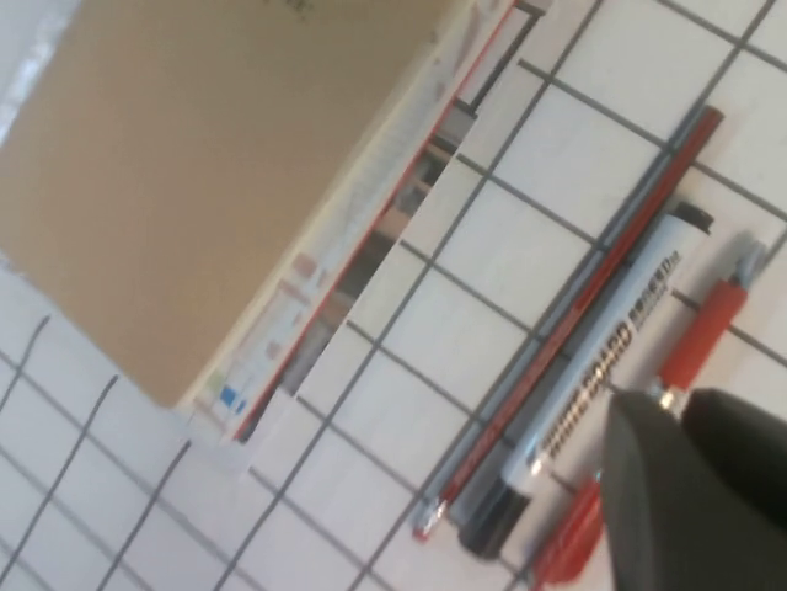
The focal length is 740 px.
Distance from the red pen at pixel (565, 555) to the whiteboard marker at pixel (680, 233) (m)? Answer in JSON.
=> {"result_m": 0.123}
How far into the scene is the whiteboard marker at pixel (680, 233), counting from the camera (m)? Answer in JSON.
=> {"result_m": 0.250}
